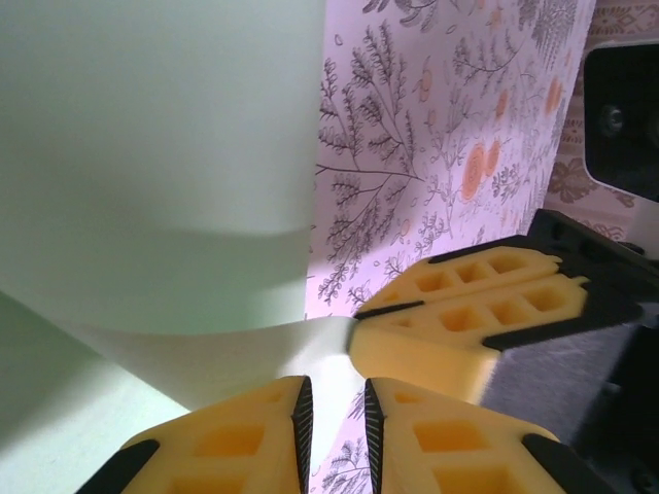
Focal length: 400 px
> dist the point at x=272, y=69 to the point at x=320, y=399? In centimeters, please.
13.7 centimeters
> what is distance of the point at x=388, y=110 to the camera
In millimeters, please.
160 millimeters
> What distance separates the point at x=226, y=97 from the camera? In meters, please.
0.097 meters
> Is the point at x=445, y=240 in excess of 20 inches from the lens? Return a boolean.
false
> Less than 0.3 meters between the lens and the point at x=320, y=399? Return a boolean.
true
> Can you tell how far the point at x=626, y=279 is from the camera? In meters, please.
0.108 meters
